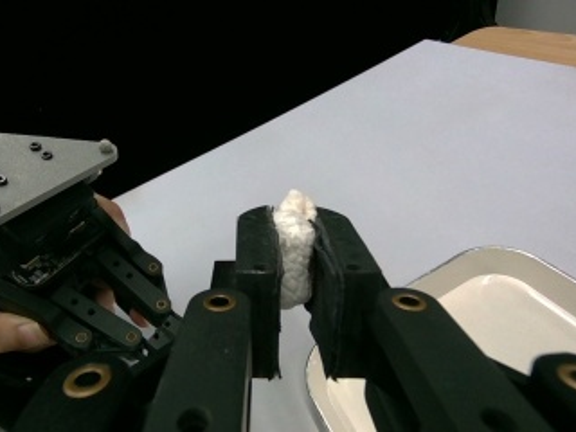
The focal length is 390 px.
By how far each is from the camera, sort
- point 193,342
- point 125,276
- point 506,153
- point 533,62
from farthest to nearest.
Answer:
1. point 533,62
2. point 506,153
3. point 125,276
4. point 193,342

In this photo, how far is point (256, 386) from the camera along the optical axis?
0.242 m

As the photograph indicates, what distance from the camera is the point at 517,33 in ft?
1.661

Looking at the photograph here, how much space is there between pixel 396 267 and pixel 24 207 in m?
0.227

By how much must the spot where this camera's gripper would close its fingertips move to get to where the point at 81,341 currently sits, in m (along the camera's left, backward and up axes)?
(0.091, -0.054, -0.050)

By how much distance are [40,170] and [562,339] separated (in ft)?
0.853

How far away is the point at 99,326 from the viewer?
0.562 feet

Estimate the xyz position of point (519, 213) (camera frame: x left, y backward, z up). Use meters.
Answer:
(-0.159, -0.283, 0.002)

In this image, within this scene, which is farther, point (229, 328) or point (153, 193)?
point (153, 193)

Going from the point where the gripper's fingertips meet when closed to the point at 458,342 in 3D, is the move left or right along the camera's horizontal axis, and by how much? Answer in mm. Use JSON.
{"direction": "right", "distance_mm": 26}

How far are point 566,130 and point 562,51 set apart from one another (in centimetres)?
16.8

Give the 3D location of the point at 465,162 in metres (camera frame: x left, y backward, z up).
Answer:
(-0.147, -0.339, 0.044)

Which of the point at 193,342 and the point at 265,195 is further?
the point at 265,195

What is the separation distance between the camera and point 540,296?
23.1 centimetres

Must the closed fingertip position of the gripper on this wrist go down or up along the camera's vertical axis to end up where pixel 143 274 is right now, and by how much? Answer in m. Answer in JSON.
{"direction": "down", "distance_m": 0.024}

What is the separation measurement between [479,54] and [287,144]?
0.804ft

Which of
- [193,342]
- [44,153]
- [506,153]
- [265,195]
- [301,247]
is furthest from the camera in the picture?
[265,195]

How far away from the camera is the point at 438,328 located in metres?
0.065

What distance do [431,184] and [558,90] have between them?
0.521 feet

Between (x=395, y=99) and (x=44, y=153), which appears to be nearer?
(x=44, y=153)

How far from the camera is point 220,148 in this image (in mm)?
500

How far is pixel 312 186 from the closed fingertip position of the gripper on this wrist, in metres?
0.271

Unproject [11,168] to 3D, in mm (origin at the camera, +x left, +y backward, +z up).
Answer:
(109, -145, 19)

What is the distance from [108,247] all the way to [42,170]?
5.9 cm

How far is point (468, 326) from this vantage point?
23.1 cm

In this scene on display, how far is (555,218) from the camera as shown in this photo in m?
0.271

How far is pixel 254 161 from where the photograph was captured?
45.0 cm
